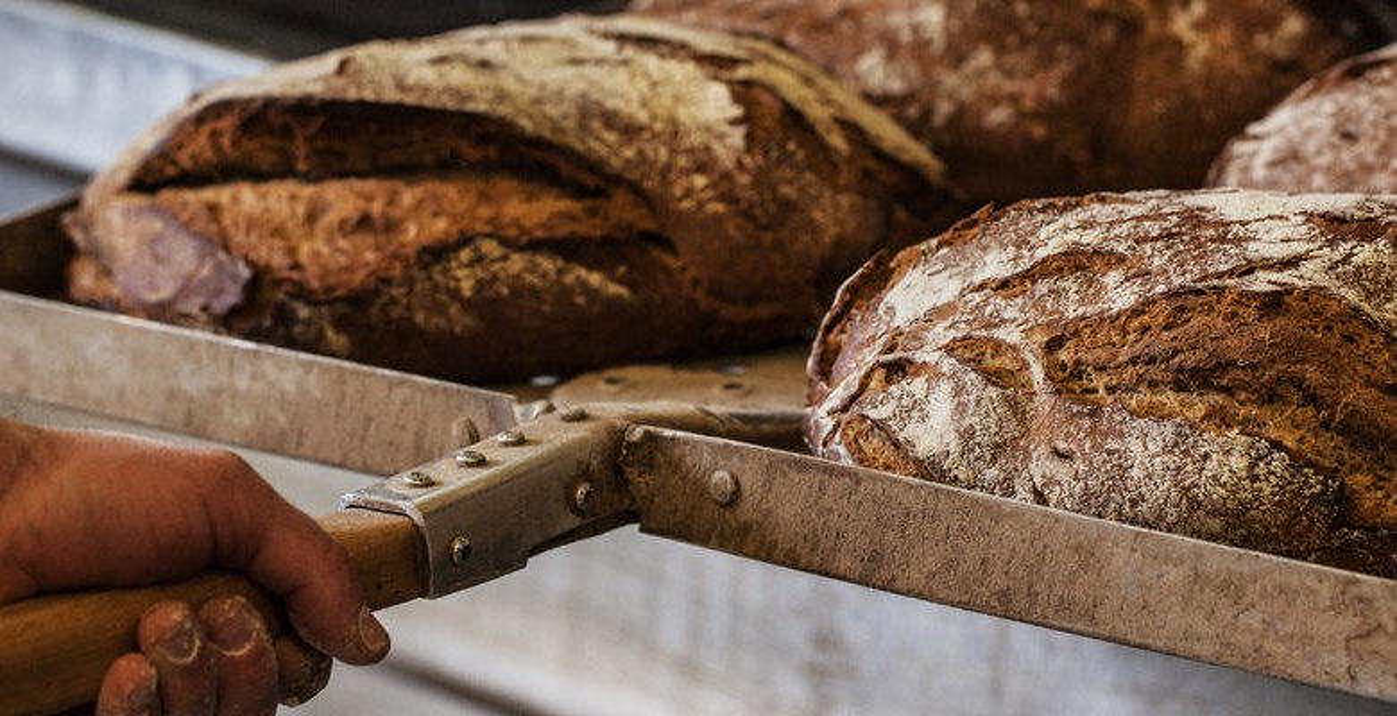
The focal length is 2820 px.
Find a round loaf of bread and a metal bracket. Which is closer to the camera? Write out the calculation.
Round loaf of bread: pixel (513, 203), depth ≈ 101.6 cm
Metal bracket: pixel (509, 498), depth ≈ 79.8 cm
Depths: 79.8 < 101.6
Closer: metal bracket
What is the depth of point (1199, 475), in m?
0.787
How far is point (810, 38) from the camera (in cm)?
117.3
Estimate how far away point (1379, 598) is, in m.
0.727
